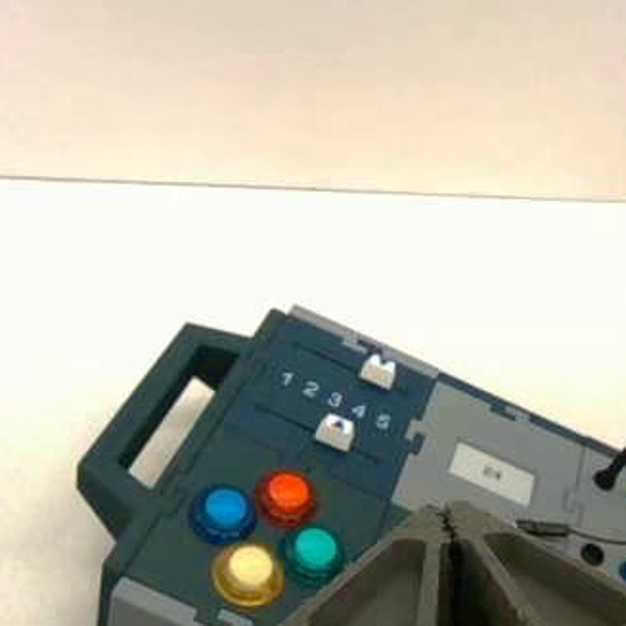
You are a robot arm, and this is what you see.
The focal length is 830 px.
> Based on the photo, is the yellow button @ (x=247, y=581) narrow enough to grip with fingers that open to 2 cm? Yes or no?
no
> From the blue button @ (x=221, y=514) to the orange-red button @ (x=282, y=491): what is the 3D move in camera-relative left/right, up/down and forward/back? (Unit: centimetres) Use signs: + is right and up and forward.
[2.7, 0.9, 1.9]
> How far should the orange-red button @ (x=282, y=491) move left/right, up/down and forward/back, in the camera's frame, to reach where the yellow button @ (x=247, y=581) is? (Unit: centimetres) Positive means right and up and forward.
[-1.1, -3.7, -3.6]
